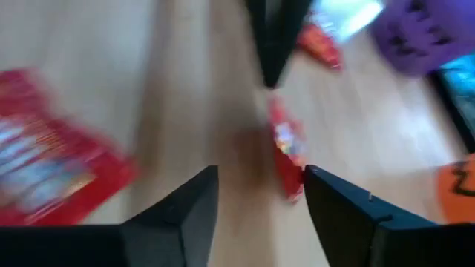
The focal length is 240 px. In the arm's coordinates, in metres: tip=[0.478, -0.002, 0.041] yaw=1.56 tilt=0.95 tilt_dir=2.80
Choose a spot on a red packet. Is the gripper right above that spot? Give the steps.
Red packet: at (64, 170)
Where the gripper would land: (227, 198)
Error right in the picture ~ -0.083 m
Error up in the picture ~ -0.001 m
Picture right, in the arm's axes = (cos(yaw), sin(yaw)) = (cos(1.56), sin(1.56)) = (0.011, 1.000)
Picture up, in the arm's axes = (-sin(yaw), cos(yaw)) = (-1.000, 0.011)
Move = error right * picture right + error up * picture up = -0.083 * (0.011, 1.000) + (-0.001) * (-1.000, 0.011) = (0.000, -0.083) m
Goal = tip + move = (0.478, -0.002) + (0.000, -0.083) = (0.478, -0.085) m
Distance to move = sqrt(0.000**2 + (-0.083)**2) = 0.083 m
Lined up (within 0.02 m)? 0.083 >= 0.02, so no
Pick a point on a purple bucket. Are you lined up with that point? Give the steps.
Purple bucket: at (423, 30)
Where the gripper would land: (227, 198)
Error right in the picture ~ 0.220 m
Error up in the picture ~ 0.211 m
Picture right, in the arm's axes = (cos(yaw), sin(yaw)) = (cos(1.56), sin(1.56)) = (0.011, 1.000)
Picture up, in the arm's axes = (-sin(yaw), cos(yaw)) = (-1.000, 0.011)
Move = error right * picture right + error up * picture up = 0.220 * (0.011, 1.000) + 0.211 * (-1.000, 0.011) = (-0.209, 0.222) m
Goal = tip + move = (0.478, -0.002) + (-0.209, 0.222) = (0.269, 0.220) m
Distance to move = sqrt((-0.209)**2 + 0.222**2) = 0.305 m
Lined up (within 0.02 m)? 0.305 >= 0.02, so no
